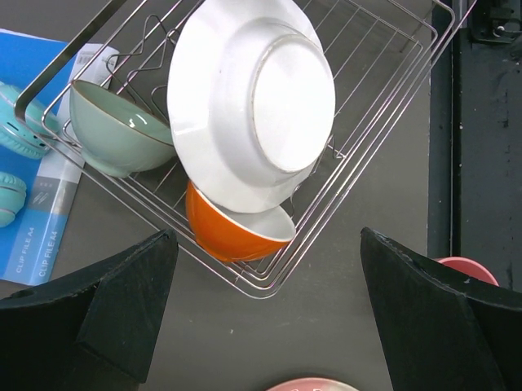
**Question:** From the wrist camera's view, which side of the blue book faces toward the gripper: right or left?
1) right
2) left
**Answer:** 1

**Question:** In the camera's view, which way, right or left, should the blue book be pushed to move it toward the gripper?
1) right
2) left
**Answer:** 1

